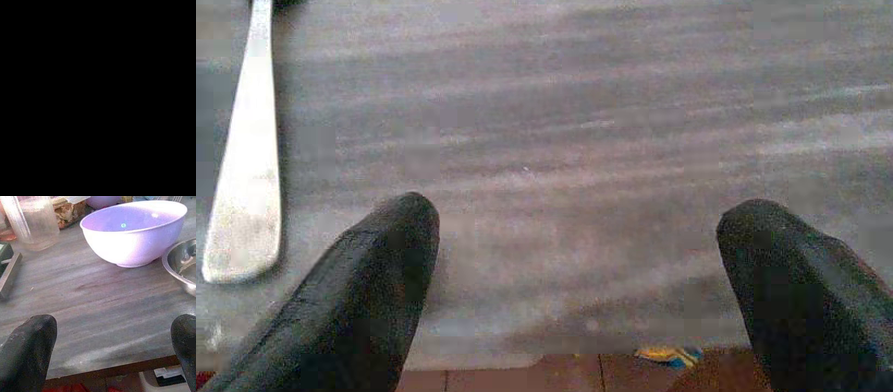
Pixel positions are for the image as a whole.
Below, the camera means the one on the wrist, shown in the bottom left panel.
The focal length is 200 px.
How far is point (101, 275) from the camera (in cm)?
26.9
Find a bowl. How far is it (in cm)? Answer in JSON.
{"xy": [135, 231], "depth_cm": 20.6}
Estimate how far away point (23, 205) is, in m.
0.339
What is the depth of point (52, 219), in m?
0.384
